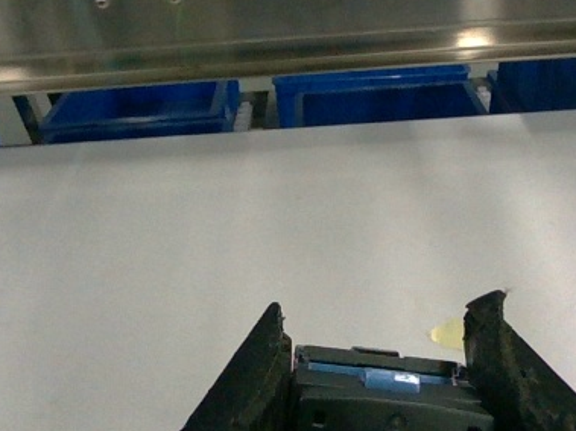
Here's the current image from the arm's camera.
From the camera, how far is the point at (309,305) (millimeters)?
About 429 millimeters
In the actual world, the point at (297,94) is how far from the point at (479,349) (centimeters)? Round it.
About 110 centimeters
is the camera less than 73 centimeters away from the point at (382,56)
Yes
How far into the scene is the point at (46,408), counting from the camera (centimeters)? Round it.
About 39 centimeters
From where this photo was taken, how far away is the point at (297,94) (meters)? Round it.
About 1.15 meters
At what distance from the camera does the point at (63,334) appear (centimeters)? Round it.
About 44 centimeters
